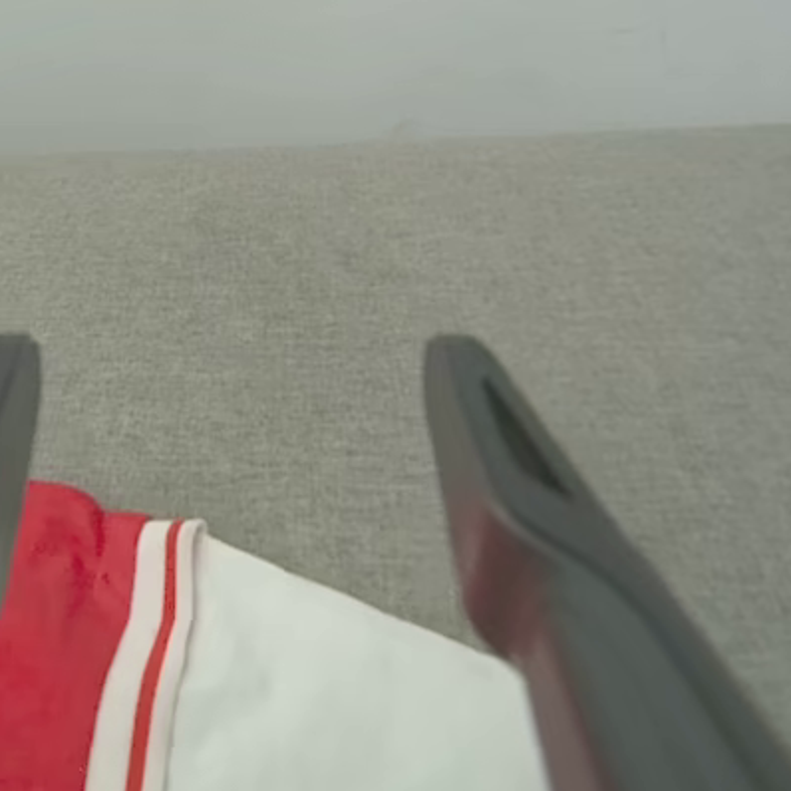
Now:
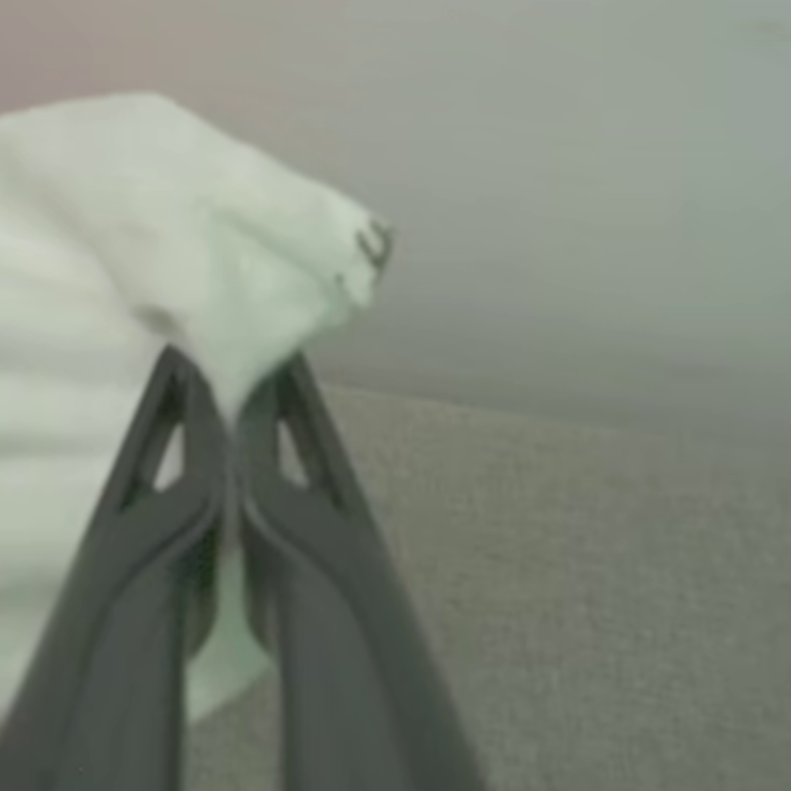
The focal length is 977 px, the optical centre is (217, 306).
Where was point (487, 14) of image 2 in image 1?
out of view
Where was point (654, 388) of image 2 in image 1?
[741, 117]
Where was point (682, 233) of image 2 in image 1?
out of view
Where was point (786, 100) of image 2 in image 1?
out of view
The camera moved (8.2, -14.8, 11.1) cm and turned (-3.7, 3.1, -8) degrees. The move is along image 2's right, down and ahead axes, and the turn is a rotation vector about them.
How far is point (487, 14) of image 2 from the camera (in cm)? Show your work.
Match in image 1: out of view, so can't triangulate
Estimated depth ≈ 36.4 cm
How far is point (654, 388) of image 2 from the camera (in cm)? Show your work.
Match in image 1: (741, 117)
Lens distortion: small
Without the rotation = (741, 117) rotated by (3.7, -3.1, 8) degrees = (706, 128)
Parallax in y = 128 - 388 = -260 px
Pixels from centre = 128 - 306 = -178 px
Depth = (focal length × move down - pixels from centre × move ahead) / parallax = (977 × (-14.8) - (-178) × 11.1) / (-260) = (-14459.6 - (-1975.8)) / (-260) = -12483.8 / (-260) = 48.0 cm
